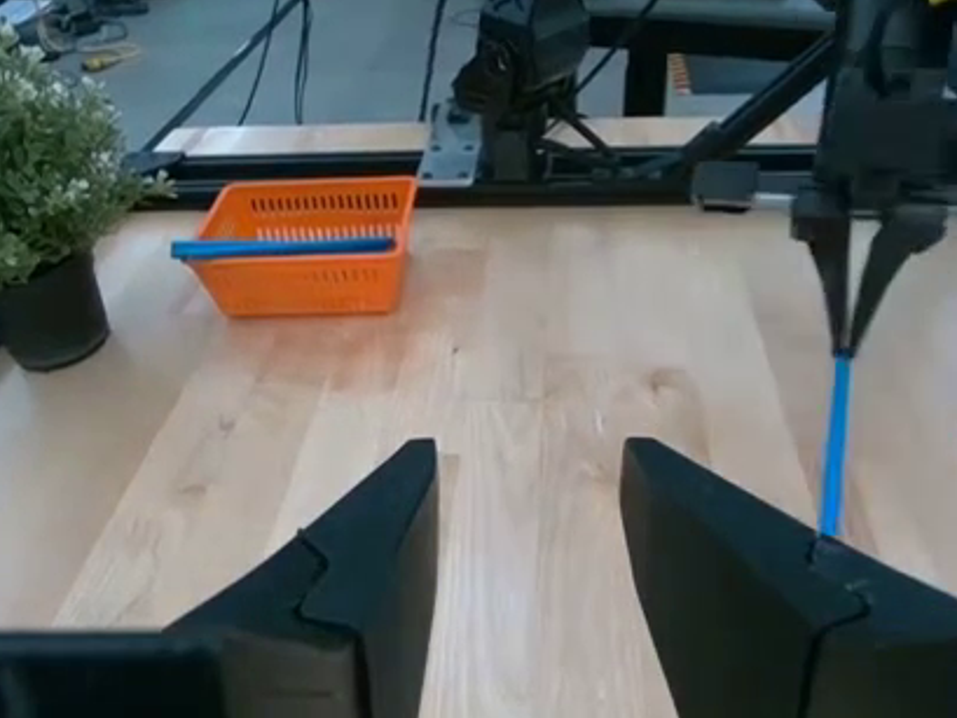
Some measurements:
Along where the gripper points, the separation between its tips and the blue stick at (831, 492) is 243 millimeters.
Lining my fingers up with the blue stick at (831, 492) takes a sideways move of 177 millimeters to the right.
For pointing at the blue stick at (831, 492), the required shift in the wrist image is down.
